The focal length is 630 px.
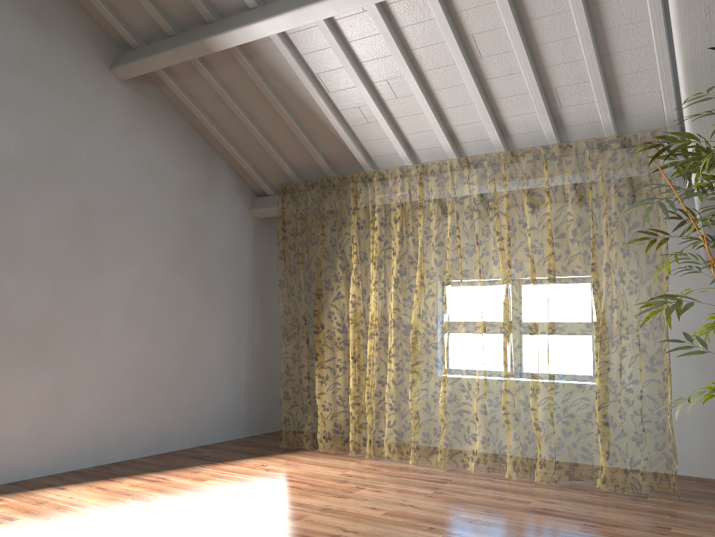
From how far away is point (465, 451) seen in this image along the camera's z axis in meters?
13.0

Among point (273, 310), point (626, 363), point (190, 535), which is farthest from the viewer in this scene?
point (626, 363)

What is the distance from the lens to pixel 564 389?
466 inches

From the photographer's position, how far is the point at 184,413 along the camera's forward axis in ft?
19.0

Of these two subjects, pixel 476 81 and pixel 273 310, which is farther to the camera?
pixel 273 310

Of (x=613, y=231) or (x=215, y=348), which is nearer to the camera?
(x=215, y=348)

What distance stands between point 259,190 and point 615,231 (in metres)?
7.27

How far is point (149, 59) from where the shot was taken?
5005mm

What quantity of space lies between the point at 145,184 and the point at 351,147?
186 centimetres

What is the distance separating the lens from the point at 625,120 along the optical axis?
15.3 feet

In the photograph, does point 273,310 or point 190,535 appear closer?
point 190,535

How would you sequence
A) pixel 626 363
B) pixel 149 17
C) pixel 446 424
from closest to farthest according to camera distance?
pixel 149 17 < pixel 626 363 < pixel 446 424

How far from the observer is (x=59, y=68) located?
4870 mm

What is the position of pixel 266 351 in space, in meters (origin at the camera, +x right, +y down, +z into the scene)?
(-0.99, 0.90, 6.83)

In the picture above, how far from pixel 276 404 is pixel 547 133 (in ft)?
13.3

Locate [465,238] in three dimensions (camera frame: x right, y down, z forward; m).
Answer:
(2.40, -0.66, 13.93)

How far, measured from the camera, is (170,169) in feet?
19.0

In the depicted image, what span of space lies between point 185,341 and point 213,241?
1.03m

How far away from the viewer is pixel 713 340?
16.2 feet

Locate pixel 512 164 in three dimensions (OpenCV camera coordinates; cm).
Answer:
(322, -217, 1302)

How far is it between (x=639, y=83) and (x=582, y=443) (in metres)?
8.68

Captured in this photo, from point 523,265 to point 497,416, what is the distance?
3.14 m

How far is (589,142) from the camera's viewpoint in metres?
11.8
